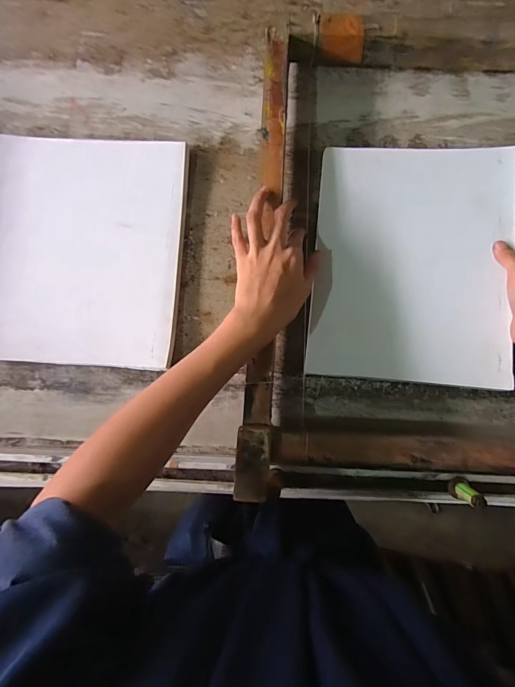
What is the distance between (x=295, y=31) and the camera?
39.2cm

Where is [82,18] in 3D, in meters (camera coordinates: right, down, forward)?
(-0.224, -0.427, 0.469)

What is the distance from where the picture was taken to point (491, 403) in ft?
1.274

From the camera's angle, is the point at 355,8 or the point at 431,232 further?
the point at 355,8

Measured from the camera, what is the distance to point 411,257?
38.4 cm

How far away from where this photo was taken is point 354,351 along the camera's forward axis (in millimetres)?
403

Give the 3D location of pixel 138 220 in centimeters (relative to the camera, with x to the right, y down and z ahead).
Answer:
(-13.6, -14.8, 43.3)

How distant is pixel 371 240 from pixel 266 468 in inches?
10.73

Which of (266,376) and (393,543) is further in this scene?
(393,543)

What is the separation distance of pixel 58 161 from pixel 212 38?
25.4 cm

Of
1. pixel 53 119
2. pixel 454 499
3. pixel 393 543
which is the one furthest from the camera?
pixel 393 543

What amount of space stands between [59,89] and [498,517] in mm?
1445

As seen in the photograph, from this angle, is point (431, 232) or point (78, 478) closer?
point (78, 478)

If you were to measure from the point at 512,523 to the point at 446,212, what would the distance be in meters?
1.109

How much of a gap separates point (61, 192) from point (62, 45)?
0.212 metres

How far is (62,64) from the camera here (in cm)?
47.0

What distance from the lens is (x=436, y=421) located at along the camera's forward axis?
392mm

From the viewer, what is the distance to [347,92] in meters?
0.431

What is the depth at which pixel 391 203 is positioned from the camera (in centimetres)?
38.9

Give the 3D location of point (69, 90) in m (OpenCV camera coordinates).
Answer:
(-0.234, -0.325, 0.464)

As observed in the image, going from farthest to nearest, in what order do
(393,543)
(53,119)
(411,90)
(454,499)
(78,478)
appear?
(393,543) → (53,119) → (411,90) → (454,499) → (78,478)

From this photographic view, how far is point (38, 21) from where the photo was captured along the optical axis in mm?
474

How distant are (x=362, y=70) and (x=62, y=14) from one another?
0.399 meters
